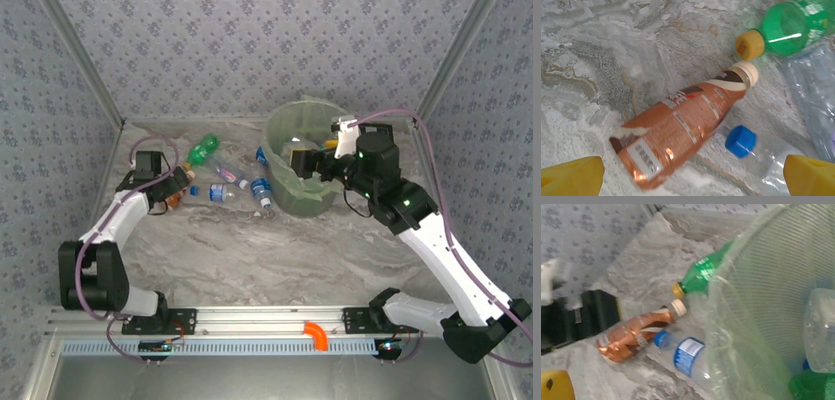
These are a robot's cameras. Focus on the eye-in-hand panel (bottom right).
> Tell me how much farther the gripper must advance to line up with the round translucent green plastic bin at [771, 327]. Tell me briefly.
Around 19.5 cm to go.
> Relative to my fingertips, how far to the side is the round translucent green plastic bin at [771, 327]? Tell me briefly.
About 4.0 cm right.
